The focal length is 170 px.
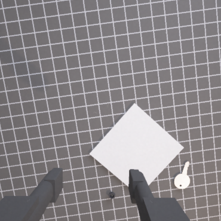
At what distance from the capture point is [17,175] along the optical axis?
0.274 meters

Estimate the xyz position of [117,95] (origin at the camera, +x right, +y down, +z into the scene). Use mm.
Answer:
(10, -22, 271)

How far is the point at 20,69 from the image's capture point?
0.266 m

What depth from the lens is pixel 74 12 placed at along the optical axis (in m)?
0.264

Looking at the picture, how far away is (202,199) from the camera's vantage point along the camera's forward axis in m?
0.282

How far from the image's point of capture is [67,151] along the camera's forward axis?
274 millimetres

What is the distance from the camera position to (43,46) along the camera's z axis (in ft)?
0.871

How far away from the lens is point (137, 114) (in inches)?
10.62

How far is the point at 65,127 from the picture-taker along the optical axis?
27.2 centimetres

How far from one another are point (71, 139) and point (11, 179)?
12.0 centimetres

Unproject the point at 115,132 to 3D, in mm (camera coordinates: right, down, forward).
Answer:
(8, 36, 270)
